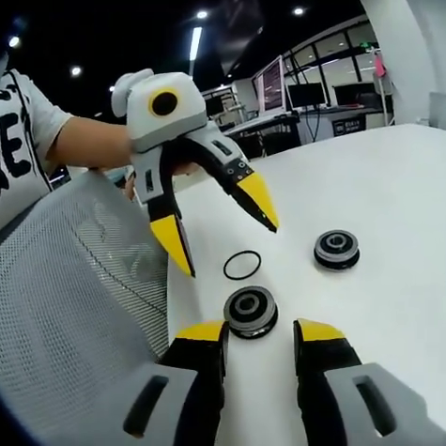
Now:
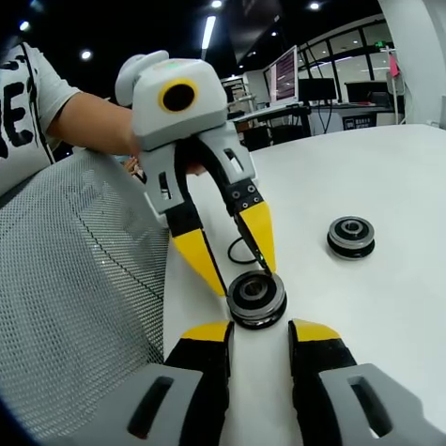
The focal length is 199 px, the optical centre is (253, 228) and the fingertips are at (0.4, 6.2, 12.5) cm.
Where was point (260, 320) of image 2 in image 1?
[255, 331]
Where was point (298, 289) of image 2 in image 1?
[288, 301]
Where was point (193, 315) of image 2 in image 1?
[191, 322]
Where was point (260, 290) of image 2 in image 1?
[253, 304]
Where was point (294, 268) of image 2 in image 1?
[284, 281]
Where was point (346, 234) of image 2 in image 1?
[332, 248]
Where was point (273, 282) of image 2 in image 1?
[264, 296]
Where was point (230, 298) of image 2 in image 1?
[227, 311]
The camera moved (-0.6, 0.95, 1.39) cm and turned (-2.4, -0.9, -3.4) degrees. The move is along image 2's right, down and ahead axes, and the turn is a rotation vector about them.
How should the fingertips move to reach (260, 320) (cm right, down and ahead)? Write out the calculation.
Same point in image 1: (255, 331)
Lens distortion: too large to triangulate
Depth ~ 12.1 cm
Right of the camera ~ 0.5 cm
Down from the camera ~ 6.0 cm
From the fingertips = (right, down, depth) - fingertips = (0.5, 6.0, 12.1) - (0.4, 6.2, 12.5) = (0.1, -0.2, -0.4) cm
If I closed now, would that point be between the fingertips? yes
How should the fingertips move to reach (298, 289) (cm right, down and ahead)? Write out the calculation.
Same point in image 1: (288, 301)
Lens distortion: small
With the camera's turn undone = (288, 301) rotated by (2.4, 0.9, 3.4) degrees = (287, 294)
Disparity in x = 287 - 298 = -11 px
Pixels from centre = 287 - 253 = 34 px
Depth = (focal length * move right - pixels from centre * move ahead) / disparity = (199 * (-0.6) - 34 * 1.39) / (-11) = (-119.4 - 47.26) / (-11) = -166.66 / (-11) = 15.2 cm
Right of the camera ~ 3.6 cm
Down from the camera ~ 4.9 cm
From the fingertips = (right, down, depth) - fingertips = (3.6, 4.9, 15.2) - (0.4, 6.2, 12.5) = (3.2, -1.3, 2.7) cm
If I closed now, would that point be between the fingertips? no
